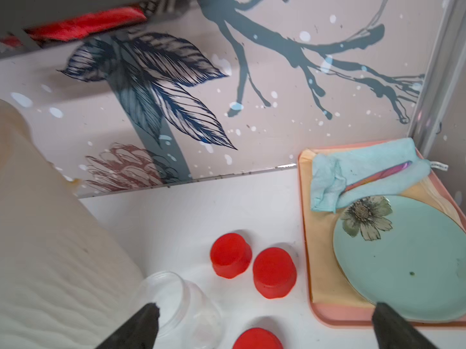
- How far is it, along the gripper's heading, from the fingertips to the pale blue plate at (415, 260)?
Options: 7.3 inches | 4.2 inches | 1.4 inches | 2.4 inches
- 7.3 inches
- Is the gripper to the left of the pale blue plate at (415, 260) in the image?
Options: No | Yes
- Yes
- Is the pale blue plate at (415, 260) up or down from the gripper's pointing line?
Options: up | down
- down
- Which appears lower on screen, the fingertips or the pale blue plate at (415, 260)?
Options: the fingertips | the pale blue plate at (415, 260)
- the fingertips
